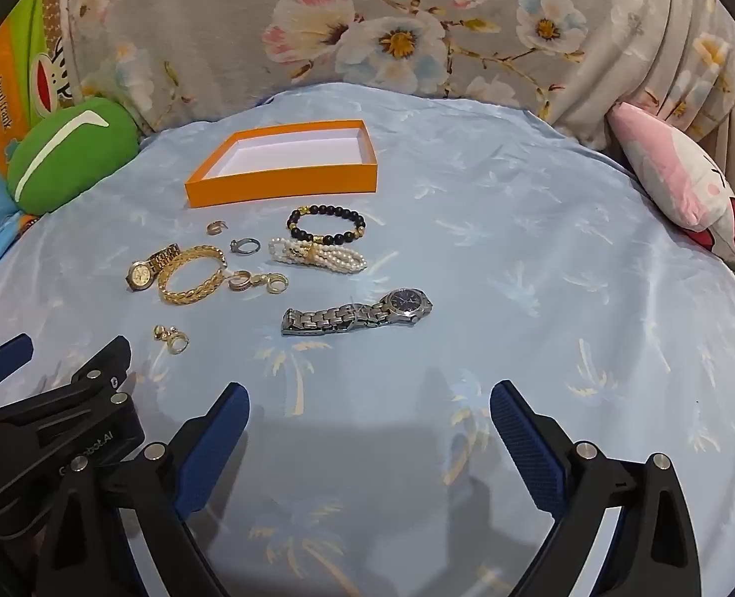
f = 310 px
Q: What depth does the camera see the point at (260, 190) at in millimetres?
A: about 291 millimeters
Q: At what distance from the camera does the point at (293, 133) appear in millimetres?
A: about 423 millimeters
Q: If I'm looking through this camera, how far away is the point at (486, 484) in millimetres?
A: about 112 millimeters
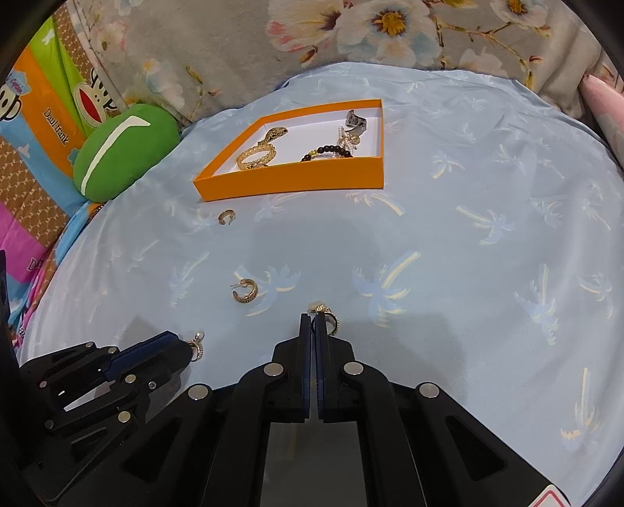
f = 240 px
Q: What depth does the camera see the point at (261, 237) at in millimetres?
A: about 195 millimeters
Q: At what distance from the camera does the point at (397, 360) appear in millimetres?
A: about 110 millimeters
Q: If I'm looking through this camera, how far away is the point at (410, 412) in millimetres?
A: about 63 millimeters
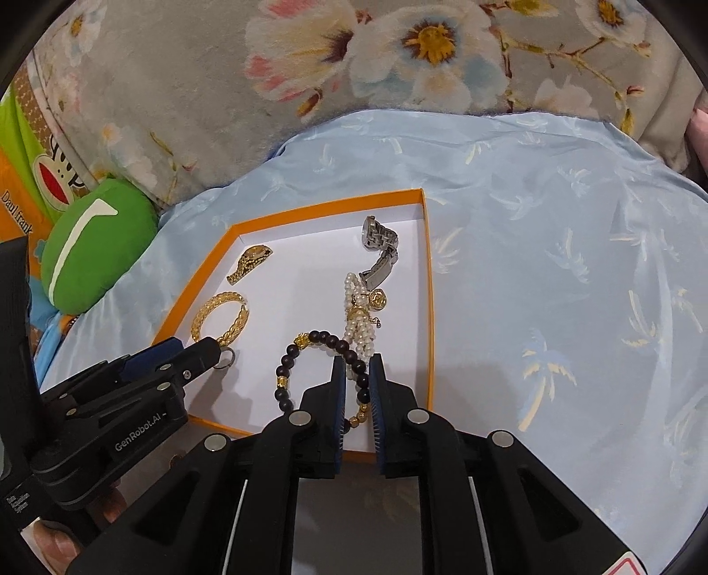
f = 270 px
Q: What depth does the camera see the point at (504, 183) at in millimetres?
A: about 228 millimeters
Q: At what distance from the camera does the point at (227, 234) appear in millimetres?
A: about 269 millimeters
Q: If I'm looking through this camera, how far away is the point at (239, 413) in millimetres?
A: about 151 millimeters
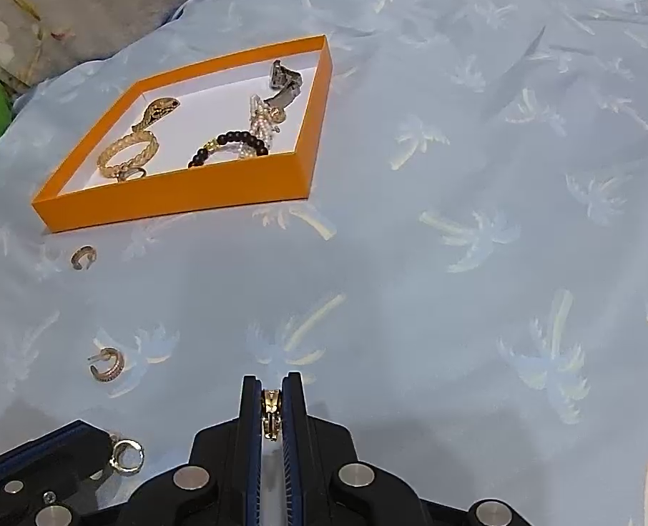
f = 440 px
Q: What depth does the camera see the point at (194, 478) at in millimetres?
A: about 74 millimeters
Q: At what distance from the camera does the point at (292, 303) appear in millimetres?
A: about 200 millimeters
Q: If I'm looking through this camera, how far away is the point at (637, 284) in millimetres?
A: about 165 millimeters
